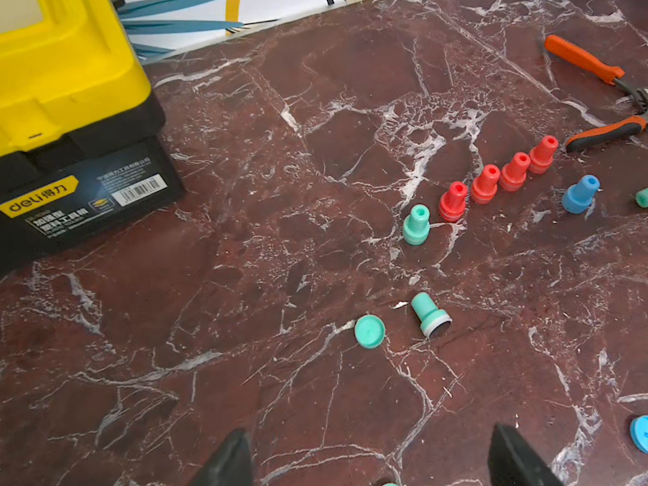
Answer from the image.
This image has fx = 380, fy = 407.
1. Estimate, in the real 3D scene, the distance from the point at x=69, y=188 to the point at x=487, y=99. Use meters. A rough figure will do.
Approx. 0.45m
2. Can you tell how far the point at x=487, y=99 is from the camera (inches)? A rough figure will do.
Approx. 18in
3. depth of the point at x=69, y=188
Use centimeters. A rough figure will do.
Approx. 34cm
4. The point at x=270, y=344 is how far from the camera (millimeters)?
Approx. 345mm
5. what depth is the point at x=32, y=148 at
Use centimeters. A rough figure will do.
Approx. 28cm
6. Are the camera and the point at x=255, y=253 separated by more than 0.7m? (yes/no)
No
